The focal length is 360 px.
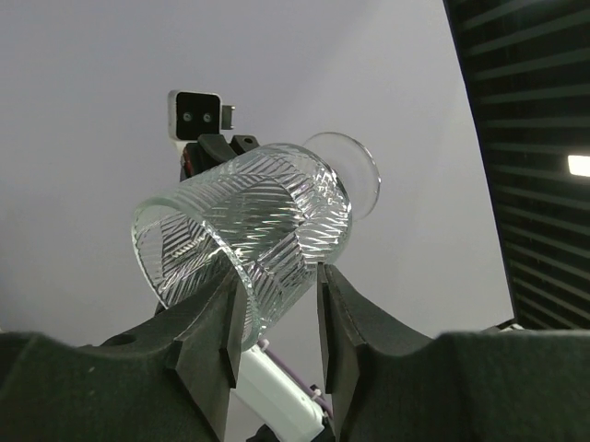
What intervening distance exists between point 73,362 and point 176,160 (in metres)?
0.646

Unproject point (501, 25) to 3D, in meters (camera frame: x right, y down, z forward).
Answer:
(1.186, -1.171, 2.088)

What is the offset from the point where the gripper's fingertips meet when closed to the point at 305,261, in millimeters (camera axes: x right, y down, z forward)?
(10, -2, 18)

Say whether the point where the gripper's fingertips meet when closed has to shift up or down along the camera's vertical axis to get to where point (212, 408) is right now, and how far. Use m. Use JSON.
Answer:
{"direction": "down", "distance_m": 0.027}

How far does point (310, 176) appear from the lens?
0.620 feet

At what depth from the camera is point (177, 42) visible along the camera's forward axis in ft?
1.946

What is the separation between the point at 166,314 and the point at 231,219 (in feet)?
0.216

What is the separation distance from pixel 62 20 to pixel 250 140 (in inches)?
19.02

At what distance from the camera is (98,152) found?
2.021 feet

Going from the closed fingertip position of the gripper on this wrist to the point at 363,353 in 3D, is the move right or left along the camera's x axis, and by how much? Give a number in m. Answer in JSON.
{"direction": "right", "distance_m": 0.017}

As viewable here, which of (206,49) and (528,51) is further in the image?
(528,51)

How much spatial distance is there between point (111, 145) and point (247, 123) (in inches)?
9.36

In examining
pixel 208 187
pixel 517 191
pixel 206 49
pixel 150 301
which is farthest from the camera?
pixel 517 191

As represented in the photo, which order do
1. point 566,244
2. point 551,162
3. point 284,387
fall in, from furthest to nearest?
point 566,244
point 551,162
point 284,387

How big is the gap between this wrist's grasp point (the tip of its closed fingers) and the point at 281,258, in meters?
0.009

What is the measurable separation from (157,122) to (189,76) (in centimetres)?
9.7

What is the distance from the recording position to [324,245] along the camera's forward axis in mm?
177

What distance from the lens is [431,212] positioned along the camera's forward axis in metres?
0.736

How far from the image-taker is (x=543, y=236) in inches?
98.59

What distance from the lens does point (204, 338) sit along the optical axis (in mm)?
84

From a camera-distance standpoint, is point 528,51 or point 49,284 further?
point 528,51

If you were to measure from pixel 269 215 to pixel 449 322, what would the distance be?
0.778 meters

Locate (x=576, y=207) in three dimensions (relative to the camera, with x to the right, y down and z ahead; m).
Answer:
(1.685, -0.108, 2.161)

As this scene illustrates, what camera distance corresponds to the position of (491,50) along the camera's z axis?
2.224m

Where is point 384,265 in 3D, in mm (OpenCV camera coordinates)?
(179, 83, 744)

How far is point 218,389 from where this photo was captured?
0.098m

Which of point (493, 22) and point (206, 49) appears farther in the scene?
point (493, 22)
